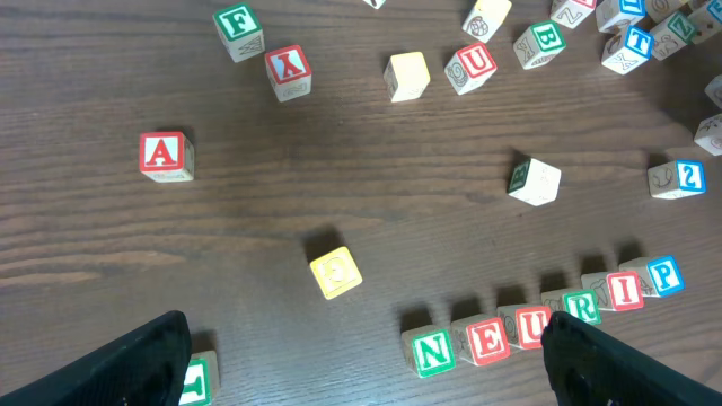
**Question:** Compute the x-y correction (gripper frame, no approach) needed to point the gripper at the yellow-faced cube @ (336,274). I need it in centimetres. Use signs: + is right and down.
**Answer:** (-1.9, 9.3)

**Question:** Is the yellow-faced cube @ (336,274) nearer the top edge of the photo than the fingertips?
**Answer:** yes

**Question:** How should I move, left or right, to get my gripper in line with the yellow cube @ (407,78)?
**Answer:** right

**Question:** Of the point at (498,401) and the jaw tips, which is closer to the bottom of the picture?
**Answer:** the point at (498,401)

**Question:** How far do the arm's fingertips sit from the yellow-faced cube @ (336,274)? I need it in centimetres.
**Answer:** 17.6

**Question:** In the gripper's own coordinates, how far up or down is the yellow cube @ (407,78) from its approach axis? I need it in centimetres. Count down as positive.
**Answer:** -3.1

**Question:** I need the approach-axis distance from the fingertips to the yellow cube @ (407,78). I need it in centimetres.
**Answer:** 25.5

